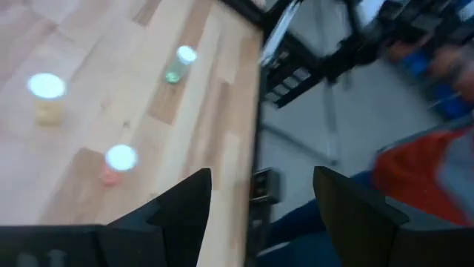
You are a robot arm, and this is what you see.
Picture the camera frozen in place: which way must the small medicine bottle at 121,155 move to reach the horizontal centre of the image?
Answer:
Right.
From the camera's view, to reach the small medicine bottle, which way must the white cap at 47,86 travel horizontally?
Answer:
Right.
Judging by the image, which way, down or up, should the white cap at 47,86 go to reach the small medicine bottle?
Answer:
Down.
